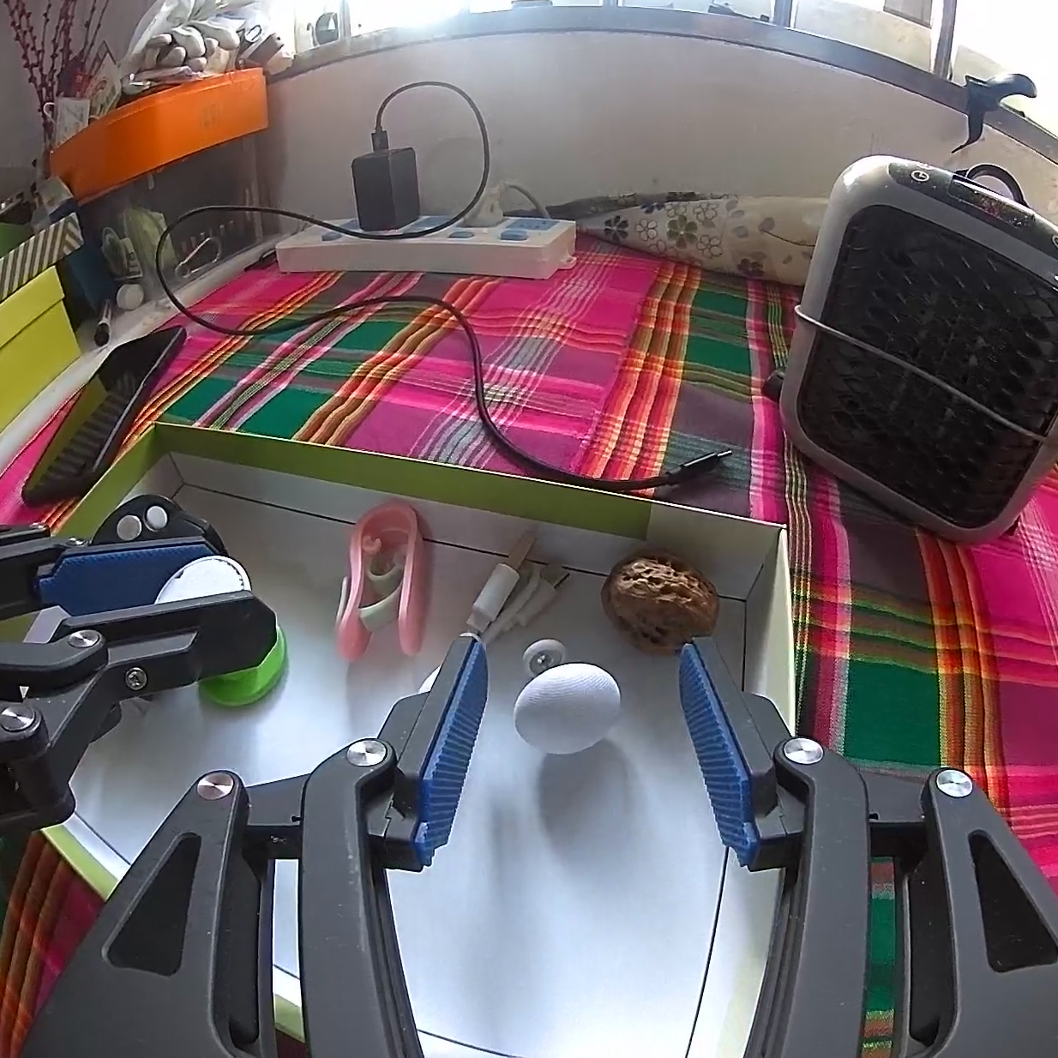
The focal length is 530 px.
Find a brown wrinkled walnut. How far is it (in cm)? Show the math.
Pixel: (656, 599)
Endpoints: (626, 636), (694, 568)
Size in the image = √((694 − 626)² + (636 − 568)²) = 96 px
Physical size ≈ 2.5 cm
Depth = focal length × physical size ÷ size in the image = 530 × 2.5 ÷ 96 = 13.8 cm
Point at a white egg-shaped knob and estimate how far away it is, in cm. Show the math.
Pixel: (570, 703)
Endpoints: (514, 708), (620, 708)
Size in the image = 620 − 514 = 106 px
Physical size ≈ 2.5 cm
Depth = focal length × physical size ÷ size in the image = 530 × 2.5 ÷ 106 = 12.5 cm
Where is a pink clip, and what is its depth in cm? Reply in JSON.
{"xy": [389, 576], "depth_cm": 14.4}
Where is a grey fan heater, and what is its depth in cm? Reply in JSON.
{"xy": [951, 321], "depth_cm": 13.3}
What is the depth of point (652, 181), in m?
0.373
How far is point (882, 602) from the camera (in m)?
0.161
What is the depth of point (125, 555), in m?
0.105
